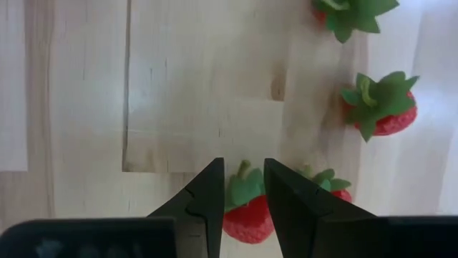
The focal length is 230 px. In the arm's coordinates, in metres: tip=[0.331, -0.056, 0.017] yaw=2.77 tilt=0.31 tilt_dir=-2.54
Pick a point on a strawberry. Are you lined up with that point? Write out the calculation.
Strawberry: pixel (247, 210)
Spot straight below the gripper: (237, 154)
Offset right in the picture ≈ 0.000 m
Offset up in the picture ≈ -0.022 m
Picture right, in the arm's axes = (cos(yaw), sin(yaw)) = (cos(2.77), sin(2.77)) = (-0.932, 0.363)
Picture up, in the arm's axes = (-sin(yaw), cos(yaw)) = (-0.363, -0.932)
Move = offset right · picture right + offset up · picture up = 0.000 · (-0.932, 0.363) + (-0.022) · (-0.363, -0.932) = (0.008, 0.021) m
New position = tip + move = (0.331, -0.056) + (0.008, 0.021) = (0.339, -0.035) m
Length of the move = √(0.008² + 0.021²) = 0.022 m
Lined up (within 0.02 m)? 0.022 ≥ 0.02, so no
